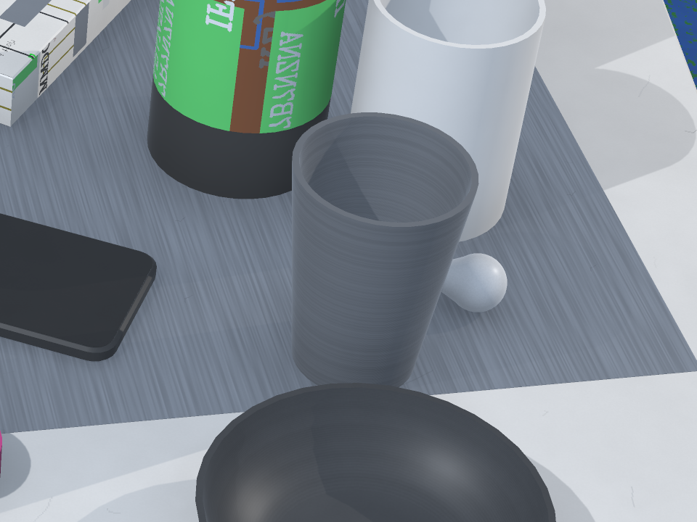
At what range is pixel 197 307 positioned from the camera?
1.132 meters

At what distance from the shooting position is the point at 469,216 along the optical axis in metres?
1.186

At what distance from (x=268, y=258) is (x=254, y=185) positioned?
4.6 centimetres

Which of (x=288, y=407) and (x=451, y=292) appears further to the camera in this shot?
(x=451, y=292)

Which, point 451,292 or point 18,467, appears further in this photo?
point 451,292

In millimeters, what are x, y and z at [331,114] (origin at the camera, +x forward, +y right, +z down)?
(1263, -9, -75)

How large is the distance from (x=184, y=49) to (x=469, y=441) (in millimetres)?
245

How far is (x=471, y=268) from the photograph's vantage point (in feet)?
3.734

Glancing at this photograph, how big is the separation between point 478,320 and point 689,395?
0.340ft

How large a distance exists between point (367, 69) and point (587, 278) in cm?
14.8

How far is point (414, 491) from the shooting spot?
1047mm

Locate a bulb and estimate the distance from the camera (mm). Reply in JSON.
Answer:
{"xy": [475, 282], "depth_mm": 1136}

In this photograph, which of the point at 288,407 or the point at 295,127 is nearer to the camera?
the point at 288,407

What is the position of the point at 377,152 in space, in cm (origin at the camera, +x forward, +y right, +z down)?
(109.1, 1.3, -4.8)

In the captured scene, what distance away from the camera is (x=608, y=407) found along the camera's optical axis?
3.658 ft

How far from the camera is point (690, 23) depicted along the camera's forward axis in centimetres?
313.8

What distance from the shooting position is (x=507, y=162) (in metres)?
1.183

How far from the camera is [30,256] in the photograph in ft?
3.713
